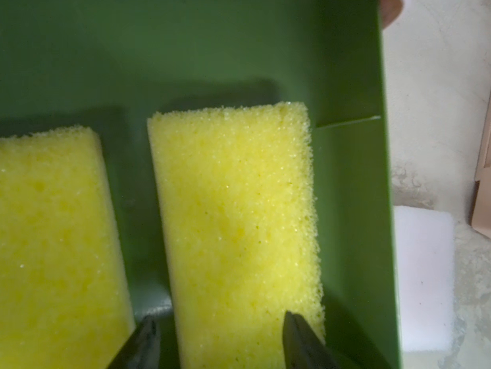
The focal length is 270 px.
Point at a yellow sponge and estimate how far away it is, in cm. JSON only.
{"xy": [232, 157], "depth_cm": 11.1}
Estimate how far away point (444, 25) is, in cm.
28.5
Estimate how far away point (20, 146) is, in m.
0.09
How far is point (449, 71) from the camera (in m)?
0.28
